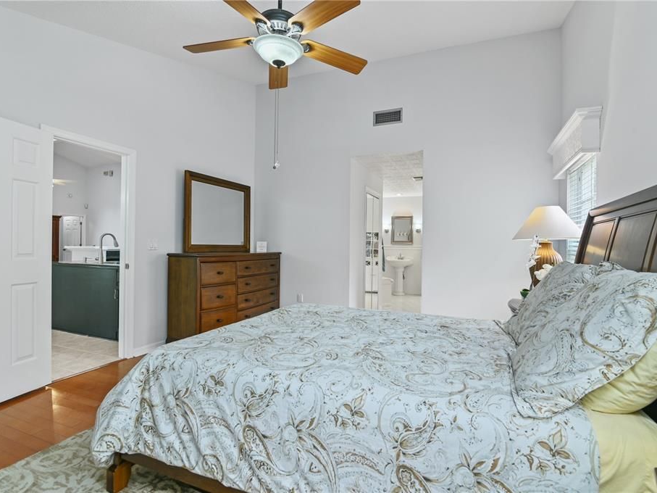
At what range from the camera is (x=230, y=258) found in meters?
3.95

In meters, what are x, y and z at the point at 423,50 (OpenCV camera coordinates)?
(1.07, -2.21, 3.88)

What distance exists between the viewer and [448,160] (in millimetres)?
3834

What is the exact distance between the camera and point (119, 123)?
3.50 m

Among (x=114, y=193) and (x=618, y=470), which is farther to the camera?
(x=114, y=193)

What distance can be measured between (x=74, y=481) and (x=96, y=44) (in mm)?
3492

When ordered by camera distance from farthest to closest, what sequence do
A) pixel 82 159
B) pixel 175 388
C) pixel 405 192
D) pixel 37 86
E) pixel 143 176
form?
pixel 405 192, pixel 82 159, pixel 143 176, pixel 37 86, pixel 175 388

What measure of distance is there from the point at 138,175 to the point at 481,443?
3806mm

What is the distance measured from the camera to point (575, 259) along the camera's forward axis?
2249mm

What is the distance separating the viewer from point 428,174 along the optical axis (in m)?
3.91

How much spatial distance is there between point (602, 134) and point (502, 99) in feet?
5.04

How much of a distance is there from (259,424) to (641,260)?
1.69 meters

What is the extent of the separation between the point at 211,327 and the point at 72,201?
518cm

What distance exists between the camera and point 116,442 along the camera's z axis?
1.53 m

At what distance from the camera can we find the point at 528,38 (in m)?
3.47

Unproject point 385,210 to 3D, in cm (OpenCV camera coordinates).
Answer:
(150, -94, 913)

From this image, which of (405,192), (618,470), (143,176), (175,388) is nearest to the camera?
(618,470)

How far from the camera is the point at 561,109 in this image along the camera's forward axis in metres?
3.36

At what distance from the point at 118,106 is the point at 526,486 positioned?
4.16 meters

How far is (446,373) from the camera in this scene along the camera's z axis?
50.7 inches

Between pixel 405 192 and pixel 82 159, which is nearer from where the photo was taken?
pixel 82 159

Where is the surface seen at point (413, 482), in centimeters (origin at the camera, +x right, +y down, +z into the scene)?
(27, 74, 109)

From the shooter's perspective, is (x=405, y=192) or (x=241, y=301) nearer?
(x=241, y=301)
